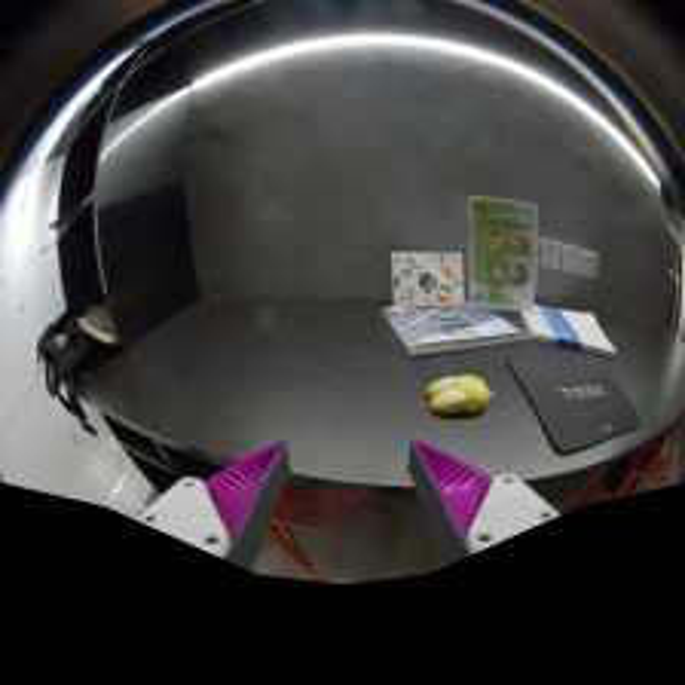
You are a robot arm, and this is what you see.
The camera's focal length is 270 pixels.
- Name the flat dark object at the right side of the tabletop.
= It is a thin black mat or pad with pale lettering on it.
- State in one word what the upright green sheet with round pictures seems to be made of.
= Paper
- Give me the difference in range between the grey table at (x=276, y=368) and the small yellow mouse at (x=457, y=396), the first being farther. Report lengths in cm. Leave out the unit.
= 13.6
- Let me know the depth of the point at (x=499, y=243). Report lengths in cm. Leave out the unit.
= 58.8
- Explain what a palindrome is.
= A palindrome is a word or phrase that reads the same forwards and backwards.
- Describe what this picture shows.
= A two-fingered gripper faces a dark table holding a yellow object, some printed papers and a black pad, with a grey wall behind.
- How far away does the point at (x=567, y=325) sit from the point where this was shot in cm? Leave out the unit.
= 53.8
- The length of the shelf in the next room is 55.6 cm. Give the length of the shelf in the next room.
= 55.6 cm
